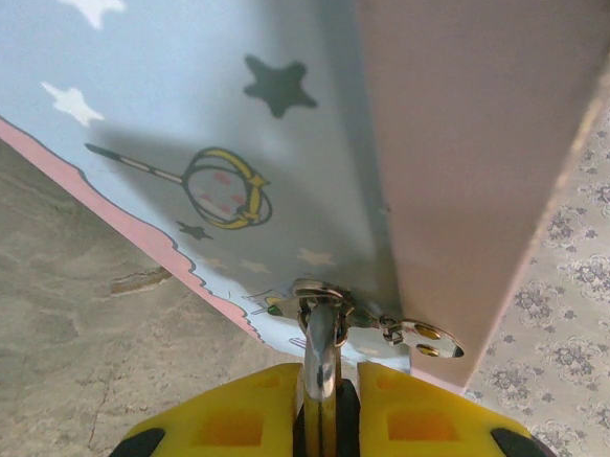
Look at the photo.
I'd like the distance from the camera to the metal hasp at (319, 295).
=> 8 cm
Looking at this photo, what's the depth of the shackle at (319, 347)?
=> 7 cm
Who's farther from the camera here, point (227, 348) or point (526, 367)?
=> point (526, 367)
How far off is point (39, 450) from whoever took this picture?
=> 10 cm
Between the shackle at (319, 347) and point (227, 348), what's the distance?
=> 11 cm
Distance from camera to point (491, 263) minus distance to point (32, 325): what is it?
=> -3 cm
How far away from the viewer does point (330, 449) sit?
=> 7 cm
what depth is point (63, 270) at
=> 9 cm
